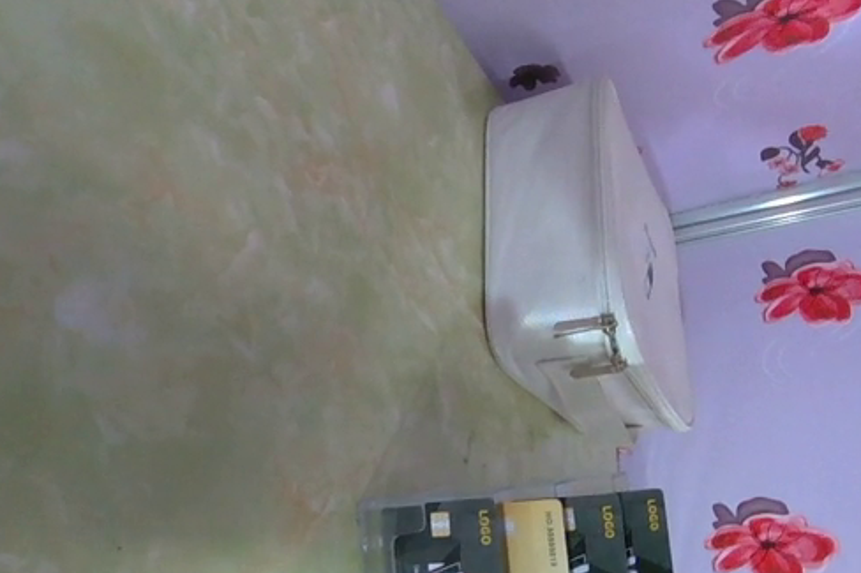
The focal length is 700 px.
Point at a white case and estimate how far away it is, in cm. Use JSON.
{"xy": [583, 321], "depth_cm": 43.7}
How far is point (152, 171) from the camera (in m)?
0.236
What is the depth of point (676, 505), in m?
0.759
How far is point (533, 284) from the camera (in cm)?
45.8
